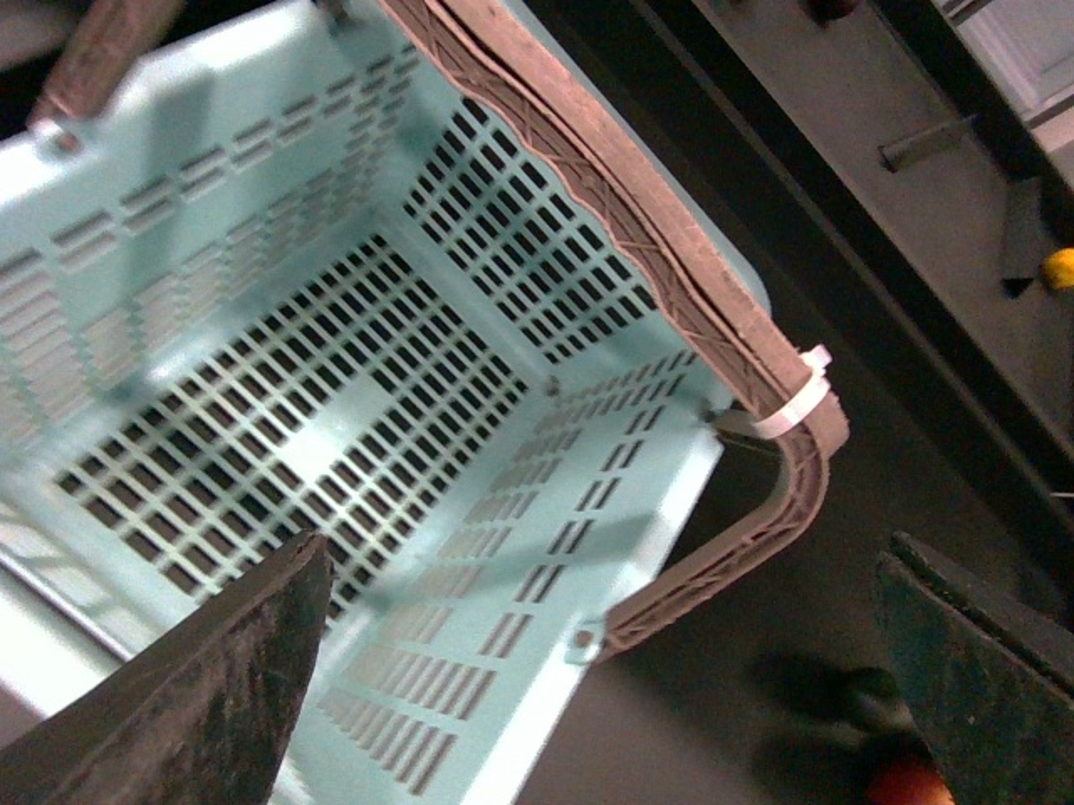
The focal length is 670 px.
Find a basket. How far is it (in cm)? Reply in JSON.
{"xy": [375, 306], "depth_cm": 48.7}
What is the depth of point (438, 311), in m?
0.514
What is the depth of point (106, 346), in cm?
34.1
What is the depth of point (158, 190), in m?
0.278
